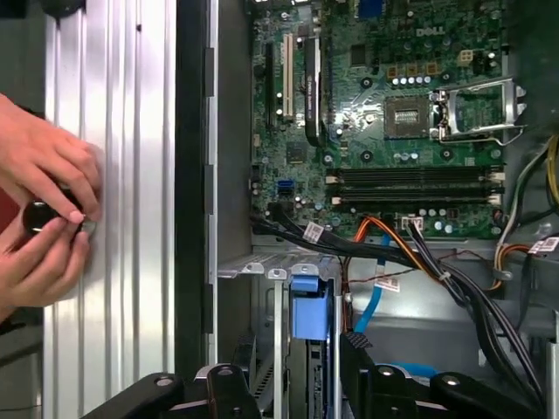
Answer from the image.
Can you tell how far the motherboard is from the camera, in cm? Digits only.
34.7
How much is the width of the fixed blue bracket near (309, 290), in cm? Digits only.
2.4
Compute the depth of the fixed blue bracket near (309, 290) in camera coordinates. In cm, please. Digits only.
21.6
Compute the norm of the vector from the motherboard near (377, 122) to the fixed blue bracket near (309, 290). In cm, please. Digits only.
20.7
